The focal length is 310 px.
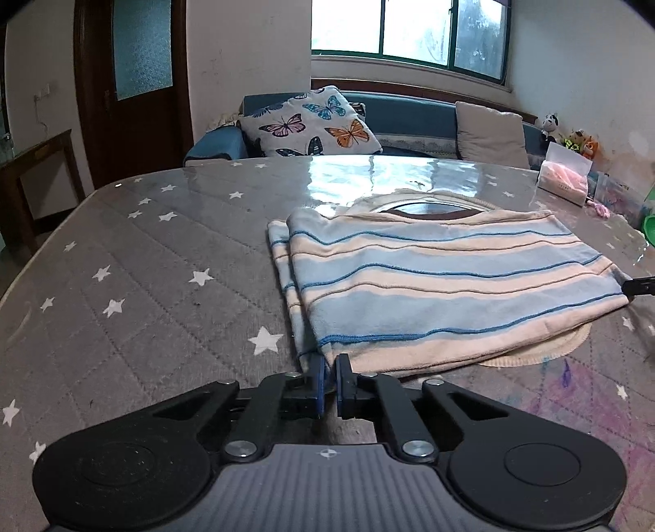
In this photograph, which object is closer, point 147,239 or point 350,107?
point 147,239

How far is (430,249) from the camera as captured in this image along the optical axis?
0.285m

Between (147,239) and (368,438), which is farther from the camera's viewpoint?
(147,239)

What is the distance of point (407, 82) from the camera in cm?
210.0

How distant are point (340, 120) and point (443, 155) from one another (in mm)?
849

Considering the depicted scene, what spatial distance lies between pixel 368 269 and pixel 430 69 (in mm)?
2751

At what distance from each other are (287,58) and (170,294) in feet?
6.264

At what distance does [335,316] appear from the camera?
0.651 ft

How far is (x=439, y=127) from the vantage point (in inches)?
68.14

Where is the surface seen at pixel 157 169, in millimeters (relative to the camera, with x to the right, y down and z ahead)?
(-1274, -884, 1859)

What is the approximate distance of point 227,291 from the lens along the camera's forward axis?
24.5 centimetres

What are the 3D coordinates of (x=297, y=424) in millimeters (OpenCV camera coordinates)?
(-18, 76, 159)

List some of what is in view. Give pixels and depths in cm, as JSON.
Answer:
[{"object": "grey star-patterned table", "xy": [143, 266], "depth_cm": 27.0}]

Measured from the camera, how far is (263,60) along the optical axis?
146.1 centimetres

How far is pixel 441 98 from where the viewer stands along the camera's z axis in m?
1.971

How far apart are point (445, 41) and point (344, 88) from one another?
1288mm

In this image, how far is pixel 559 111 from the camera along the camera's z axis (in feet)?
5.516

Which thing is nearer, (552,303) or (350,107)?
(552,303)
